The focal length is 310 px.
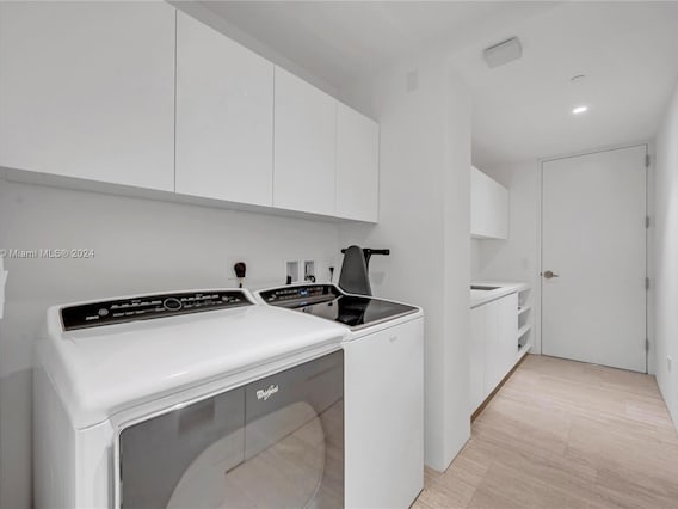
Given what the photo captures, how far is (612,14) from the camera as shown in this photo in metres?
1.50

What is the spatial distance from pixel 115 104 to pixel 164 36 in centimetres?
31

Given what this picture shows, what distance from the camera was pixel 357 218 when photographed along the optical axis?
6.07ft

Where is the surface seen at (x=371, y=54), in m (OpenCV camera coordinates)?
(0.19, -1.19, 1.84)

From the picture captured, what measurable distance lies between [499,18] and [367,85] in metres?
0.79

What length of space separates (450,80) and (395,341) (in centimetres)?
151

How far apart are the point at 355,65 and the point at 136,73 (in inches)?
54.8

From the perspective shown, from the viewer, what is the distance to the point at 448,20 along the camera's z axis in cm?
157

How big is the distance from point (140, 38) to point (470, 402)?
2.62 metres

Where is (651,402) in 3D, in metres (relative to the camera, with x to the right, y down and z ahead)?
(2.53, 1.20, 2.64)

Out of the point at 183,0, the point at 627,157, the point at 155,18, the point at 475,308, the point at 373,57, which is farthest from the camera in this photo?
the point at 627,157

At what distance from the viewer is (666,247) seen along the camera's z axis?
97.6 inches

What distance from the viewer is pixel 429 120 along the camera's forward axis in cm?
180

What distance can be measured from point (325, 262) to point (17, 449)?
1.61m

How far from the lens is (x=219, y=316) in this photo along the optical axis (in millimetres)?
1123

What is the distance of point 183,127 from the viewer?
1053 millimetres

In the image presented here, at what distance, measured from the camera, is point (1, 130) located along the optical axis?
71 cm

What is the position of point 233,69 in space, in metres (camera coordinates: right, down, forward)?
(-0.43, -0.74, 1.20)

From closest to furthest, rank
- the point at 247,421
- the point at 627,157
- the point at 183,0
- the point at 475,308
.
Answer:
the point at 247,421
the point at 183,0
the point at 475,308
the point at 627,157

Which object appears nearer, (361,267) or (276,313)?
(276,313)

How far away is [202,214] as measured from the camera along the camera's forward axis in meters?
1.42

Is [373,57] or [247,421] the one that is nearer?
[247,421]
